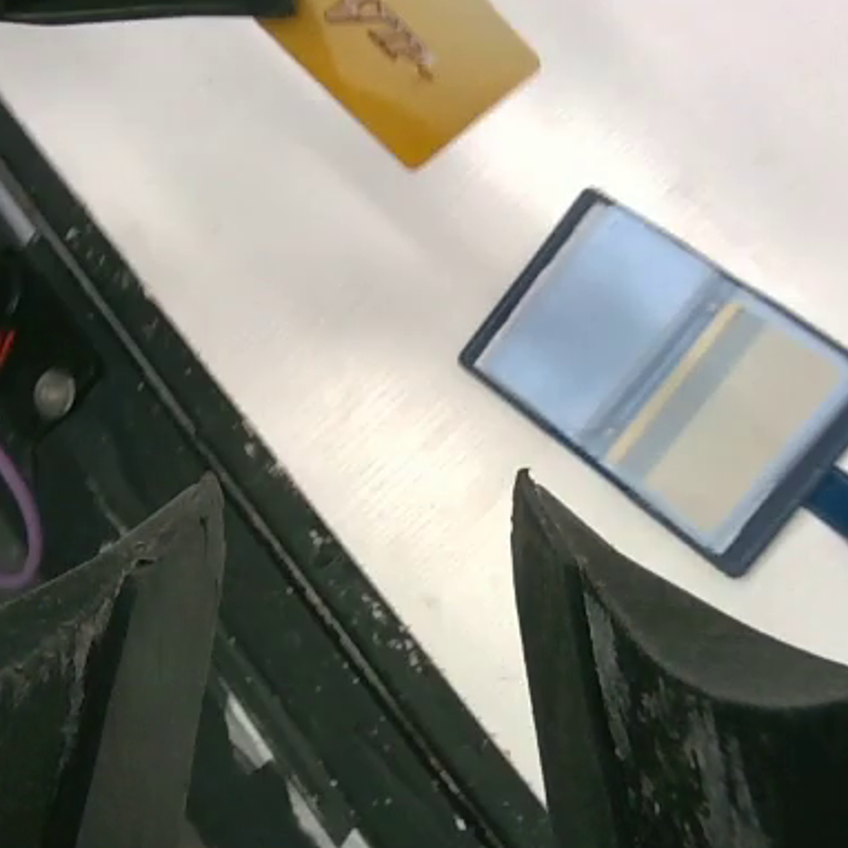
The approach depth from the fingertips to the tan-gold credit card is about 14.1 cm.
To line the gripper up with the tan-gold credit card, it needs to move 0.5 cm right.
